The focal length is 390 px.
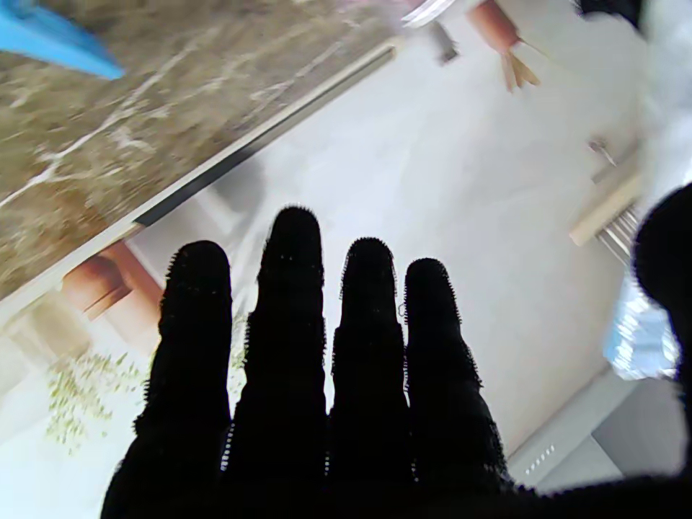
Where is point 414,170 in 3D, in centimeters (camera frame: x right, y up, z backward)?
(11.7, 15.1, -65.9)

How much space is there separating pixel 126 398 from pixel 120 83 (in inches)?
17.77

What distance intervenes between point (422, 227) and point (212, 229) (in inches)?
13.09

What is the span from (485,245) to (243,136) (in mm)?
418

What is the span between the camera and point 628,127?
2.329 ft

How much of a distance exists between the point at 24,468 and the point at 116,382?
0.512 feet

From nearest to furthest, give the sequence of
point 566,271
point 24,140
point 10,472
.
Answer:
point 24,140
point 10,472
point 566,271

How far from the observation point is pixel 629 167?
2.266ft

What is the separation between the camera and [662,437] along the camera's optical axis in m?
0.636

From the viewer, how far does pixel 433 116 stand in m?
0.672

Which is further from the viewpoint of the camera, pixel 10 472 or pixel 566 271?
pixel 566 271

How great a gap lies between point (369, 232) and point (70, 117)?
0.425 metres

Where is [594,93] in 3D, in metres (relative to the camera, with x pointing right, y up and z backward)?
(0.469, 0.314, -0.711)

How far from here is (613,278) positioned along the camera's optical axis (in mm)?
668

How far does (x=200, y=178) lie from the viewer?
1.826ft

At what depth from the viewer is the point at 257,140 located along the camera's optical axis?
578mm

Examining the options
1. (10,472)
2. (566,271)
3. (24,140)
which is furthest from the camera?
(566,271)

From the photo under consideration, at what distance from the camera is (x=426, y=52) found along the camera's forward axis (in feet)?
2.232

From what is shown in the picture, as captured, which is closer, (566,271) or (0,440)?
(0,440)

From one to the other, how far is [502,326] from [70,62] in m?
0.632

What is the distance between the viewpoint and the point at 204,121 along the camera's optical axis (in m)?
0.429

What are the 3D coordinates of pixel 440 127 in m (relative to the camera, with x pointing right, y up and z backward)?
(0.163, 0.229, -0.671)

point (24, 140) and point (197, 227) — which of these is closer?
point (24, 140)
